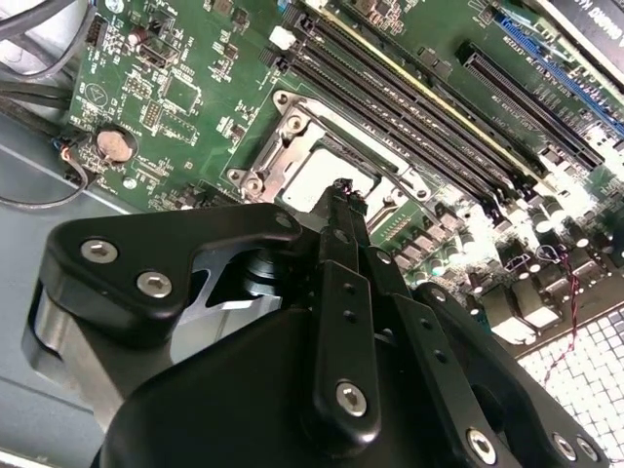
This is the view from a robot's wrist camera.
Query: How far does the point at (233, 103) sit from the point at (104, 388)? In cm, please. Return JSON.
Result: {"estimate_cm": 17}
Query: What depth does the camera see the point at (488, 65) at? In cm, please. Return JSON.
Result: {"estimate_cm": 17}
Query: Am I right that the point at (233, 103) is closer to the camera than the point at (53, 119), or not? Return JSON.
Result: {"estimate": true}
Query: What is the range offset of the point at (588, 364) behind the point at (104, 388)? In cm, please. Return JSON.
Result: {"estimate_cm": 15}
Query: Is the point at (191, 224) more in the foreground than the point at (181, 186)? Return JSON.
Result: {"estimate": true}
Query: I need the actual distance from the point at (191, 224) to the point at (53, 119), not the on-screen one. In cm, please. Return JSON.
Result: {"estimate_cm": 21}
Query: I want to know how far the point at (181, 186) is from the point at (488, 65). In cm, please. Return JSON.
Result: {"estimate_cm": 18}
